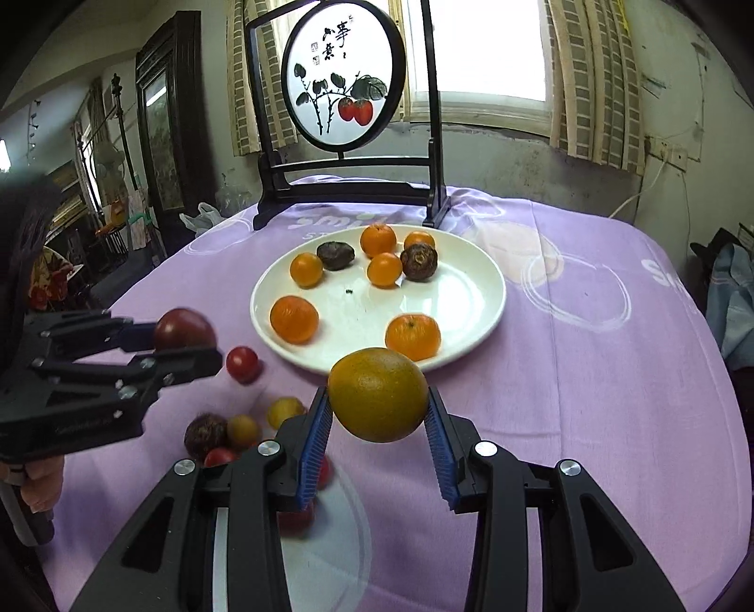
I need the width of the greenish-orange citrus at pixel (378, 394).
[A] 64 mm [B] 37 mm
[B]
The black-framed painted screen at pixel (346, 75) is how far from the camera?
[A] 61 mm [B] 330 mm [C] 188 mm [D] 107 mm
[B]
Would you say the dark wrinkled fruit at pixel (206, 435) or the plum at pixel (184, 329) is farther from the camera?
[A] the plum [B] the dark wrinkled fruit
[B]
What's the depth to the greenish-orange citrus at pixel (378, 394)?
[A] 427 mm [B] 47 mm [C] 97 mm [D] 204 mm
[C]
